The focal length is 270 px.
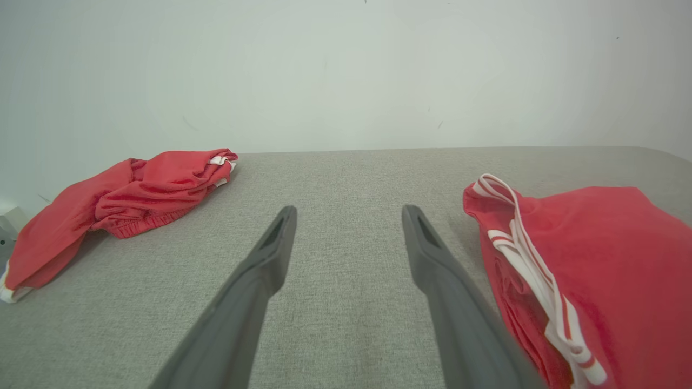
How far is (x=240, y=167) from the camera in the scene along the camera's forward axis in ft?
1.367

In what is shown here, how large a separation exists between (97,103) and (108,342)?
63.7cm

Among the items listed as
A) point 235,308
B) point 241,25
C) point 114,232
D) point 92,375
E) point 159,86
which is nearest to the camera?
point 235,308

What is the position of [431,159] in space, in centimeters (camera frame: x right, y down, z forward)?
(14.1, -7.9, 42.9)

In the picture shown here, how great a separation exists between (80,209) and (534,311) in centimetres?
42.3

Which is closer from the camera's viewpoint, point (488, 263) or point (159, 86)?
point (488, 263)

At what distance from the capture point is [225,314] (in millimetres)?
65

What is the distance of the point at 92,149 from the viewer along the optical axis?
2.027ft

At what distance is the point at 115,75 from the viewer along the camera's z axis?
0.544m

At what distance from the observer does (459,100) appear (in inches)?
23.69

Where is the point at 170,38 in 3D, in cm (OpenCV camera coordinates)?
(-35.8, -34.6, 51.7)

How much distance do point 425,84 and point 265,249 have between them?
61.1 centimetres

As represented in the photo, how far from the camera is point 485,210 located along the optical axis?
9.32 inches

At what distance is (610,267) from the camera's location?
0.184 m

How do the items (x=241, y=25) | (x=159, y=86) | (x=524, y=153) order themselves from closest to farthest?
1. (x=524, y=153)
2. (x=241, y=25)
3. (x=159, y=86)

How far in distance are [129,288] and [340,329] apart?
0.191 meters

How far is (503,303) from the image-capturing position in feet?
0.657

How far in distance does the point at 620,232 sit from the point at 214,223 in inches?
14.89

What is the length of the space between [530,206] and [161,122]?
724mm

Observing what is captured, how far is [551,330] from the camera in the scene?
0.562ft

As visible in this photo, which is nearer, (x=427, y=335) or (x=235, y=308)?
(x=235, y=308)

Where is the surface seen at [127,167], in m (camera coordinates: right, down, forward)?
(-0.268, -0.049, 0.314)

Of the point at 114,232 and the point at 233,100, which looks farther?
the point at 233,100
